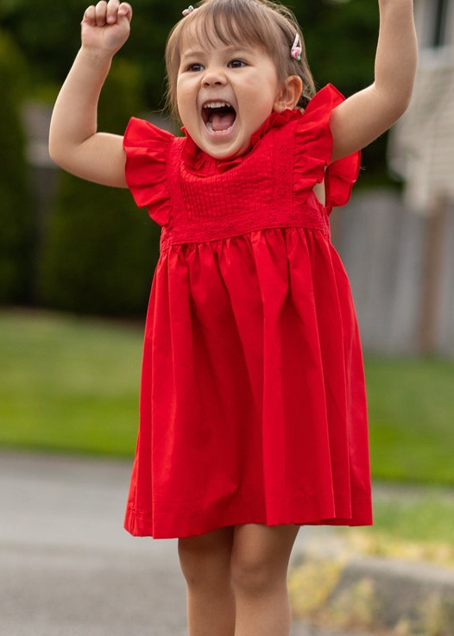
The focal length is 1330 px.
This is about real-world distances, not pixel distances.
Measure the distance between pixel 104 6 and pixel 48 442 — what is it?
7233 millimetres

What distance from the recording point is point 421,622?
4.42 meters

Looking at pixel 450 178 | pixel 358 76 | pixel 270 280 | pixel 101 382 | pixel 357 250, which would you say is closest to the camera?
pixel 270 280

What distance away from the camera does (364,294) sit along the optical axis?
594 inches

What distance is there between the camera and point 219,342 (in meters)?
2.68

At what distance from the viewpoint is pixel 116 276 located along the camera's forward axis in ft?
51.5

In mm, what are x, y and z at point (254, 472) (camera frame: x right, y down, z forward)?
(54, 306, 2626)

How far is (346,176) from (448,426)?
316 inches

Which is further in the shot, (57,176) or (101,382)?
(57,176)

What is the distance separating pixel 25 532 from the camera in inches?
256

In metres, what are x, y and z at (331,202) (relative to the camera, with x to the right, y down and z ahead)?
(0.23, -0.25, 2.89)

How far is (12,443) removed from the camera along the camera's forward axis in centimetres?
984

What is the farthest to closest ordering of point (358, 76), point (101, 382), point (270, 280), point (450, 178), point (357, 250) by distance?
point (358, 76)
point (450, 178)
point (357, 250)
point (101, 382)
point (270, 280)

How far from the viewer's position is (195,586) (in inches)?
109

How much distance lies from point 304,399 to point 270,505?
0.73ft

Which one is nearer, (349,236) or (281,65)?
(281,65)

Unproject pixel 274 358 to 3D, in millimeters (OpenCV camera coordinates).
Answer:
(92, 79, 2588)

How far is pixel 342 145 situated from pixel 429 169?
18.5 m

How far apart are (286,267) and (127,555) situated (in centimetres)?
365

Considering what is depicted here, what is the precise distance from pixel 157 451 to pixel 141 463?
9 cm

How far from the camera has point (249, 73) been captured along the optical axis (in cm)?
277

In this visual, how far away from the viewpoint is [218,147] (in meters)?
2.77

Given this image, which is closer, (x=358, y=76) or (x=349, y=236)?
(x=349, y=236)
